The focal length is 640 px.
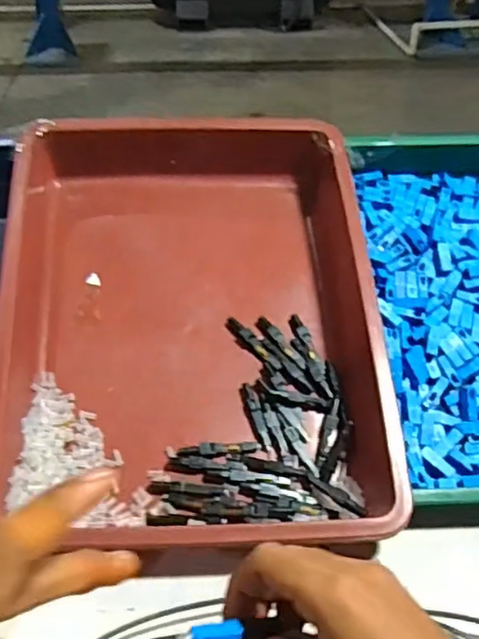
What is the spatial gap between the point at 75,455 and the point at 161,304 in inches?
5.49

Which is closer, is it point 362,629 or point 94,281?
point 362,629

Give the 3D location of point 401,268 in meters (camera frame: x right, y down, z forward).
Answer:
(0.128, -0.039, 0.532)

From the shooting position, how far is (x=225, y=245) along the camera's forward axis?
0.542m

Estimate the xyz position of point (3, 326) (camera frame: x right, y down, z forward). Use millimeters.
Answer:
(-161, 5, 426)

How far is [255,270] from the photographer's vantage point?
532mm

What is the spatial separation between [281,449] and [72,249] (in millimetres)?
235

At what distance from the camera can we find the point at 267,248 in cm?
54.7

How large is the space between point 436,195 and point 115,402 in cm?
32.7

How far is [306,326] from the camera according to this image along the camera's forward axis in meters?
0.506

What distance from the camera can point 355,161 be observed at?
1.836ft

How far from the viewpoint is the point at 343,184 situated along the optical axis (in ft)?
1.725

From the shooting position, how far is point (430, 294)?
523 mm

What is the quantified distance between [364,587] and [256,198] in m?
0.374

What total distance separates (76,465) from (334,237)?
271mm

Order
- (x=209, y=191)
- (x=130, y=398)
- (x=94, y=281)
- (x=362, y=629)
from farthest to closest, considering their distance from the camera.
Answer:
1. (x=209, y=191)
2. (x=94, y=281)
3. (x=130, y=398)
4. (x=362, y=629)

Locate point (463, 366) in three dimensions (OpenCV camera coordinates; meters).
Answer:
(0.165, 0.036, 0.492)

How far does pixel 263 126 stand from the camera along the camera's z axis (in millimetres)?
575

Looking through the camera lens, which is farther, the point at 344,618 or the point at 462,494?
the point at 462,494

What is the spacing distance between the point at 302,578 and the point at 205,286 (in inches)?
11.07

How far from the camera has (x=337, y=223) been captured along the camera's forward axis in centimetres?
52.9

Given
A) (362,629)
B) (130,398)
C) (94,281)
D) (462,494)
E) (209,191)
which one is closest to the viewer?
(362,629)
